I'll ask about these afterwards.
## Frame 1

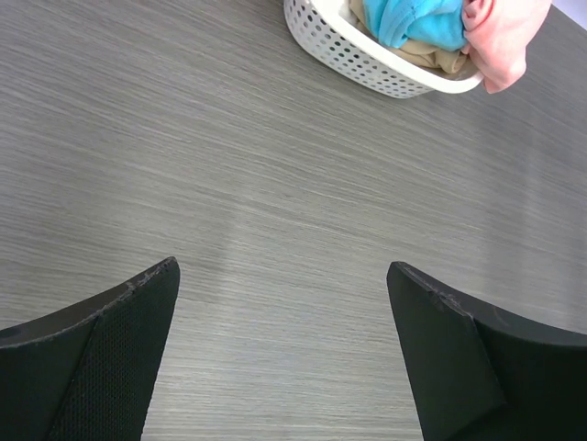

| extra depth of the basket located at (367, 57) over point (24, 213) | 0.066 m |
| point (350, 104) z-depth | 0.405 m |
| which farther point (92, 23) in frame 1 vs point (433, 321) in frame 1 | point (92, 23) in frame 1 |
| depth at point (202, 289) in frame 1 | 0.321 m |
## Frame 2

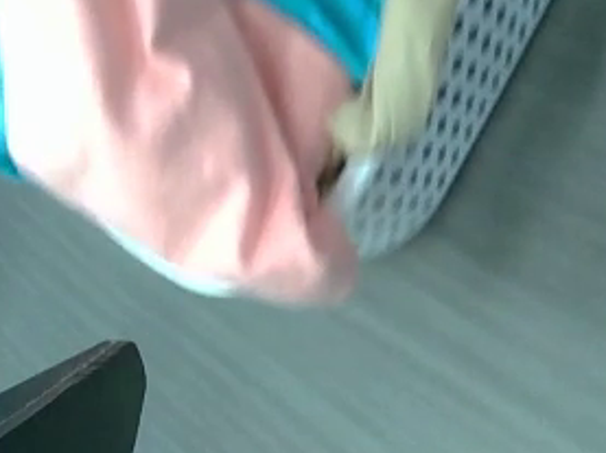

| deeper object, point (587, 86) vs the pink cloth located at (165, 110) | point (587, 86) |
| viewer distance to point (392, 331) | 0.367 m |
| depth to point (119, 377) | 0.142 m |
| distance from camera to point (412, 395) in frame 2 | 0.355 m |
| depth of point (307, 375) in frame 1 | 0.354 m |
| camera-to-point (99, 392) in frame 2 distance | 0.132 m |
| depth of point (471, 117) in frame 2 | 0.328 m |
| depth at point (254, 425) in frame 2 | 0.413 m |
